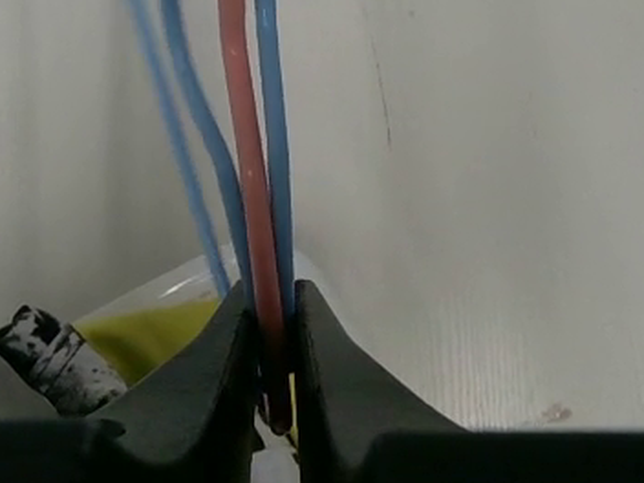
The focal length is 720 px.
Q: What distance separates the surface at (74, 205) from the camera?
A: approximately 44.2 cm
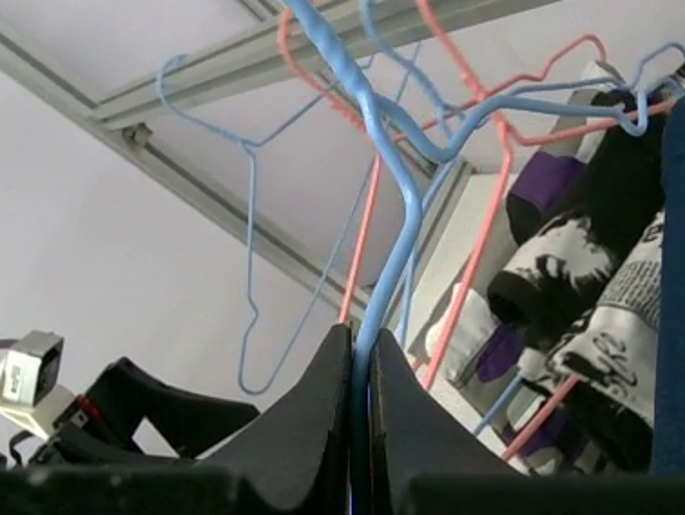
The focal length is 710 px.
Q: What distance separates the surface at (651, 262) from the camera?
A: approximately 38.8 cm
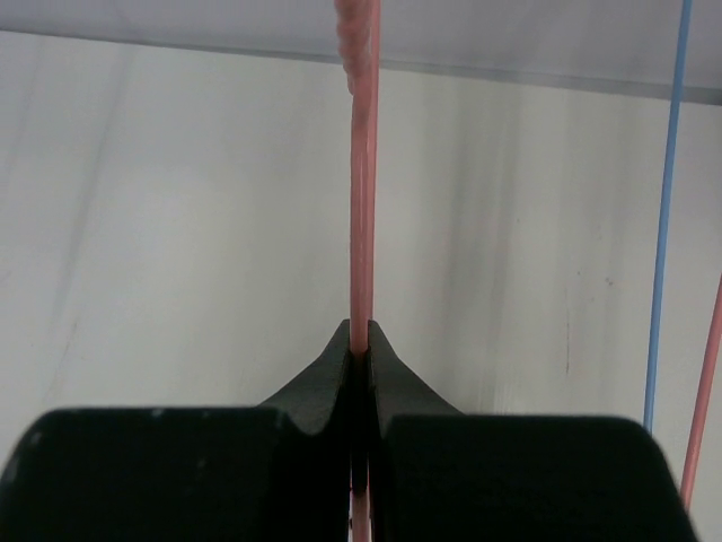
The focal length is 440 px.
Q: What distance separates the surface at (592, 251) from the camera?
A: approximately 49.2 cm
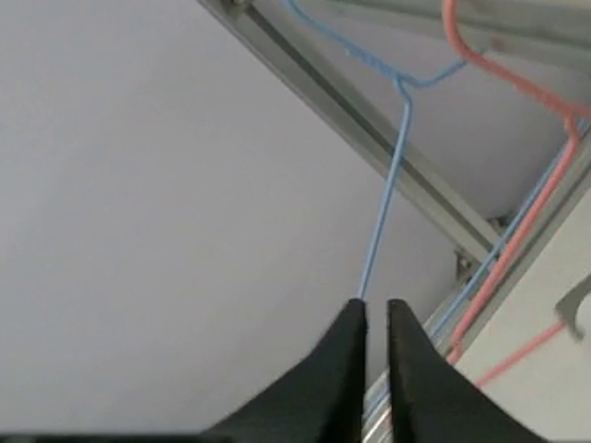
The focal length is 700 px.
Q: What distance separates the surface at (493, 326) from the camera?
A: approximately 78.1 cm
